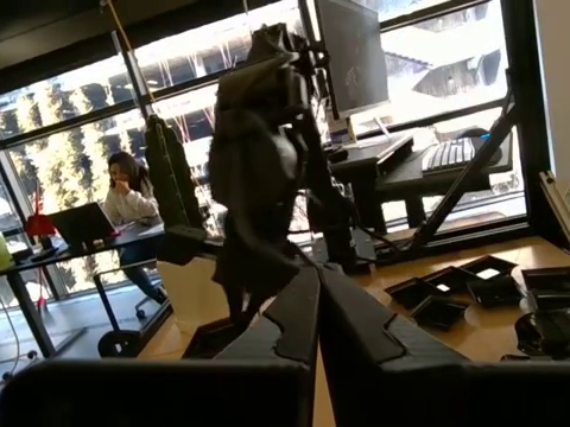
depth of the surface at (432,110) (cm)	320
the surface at (177,112) depth (cm)	336
the surface at (172,253) to the surface at (23,303) dist (cm)	283
the surface at (106,17) camera depth (cm)	300
the surface at (488,262) distance from lens (cm)	63
which nearer the surface at (172,253) vs the surface at (120,132)	surface at (172,253)
spatial distance the surface at (488,262) to the surface at (177,112) (cm)	317
the surface at (23,303) range from camera (cm)	261
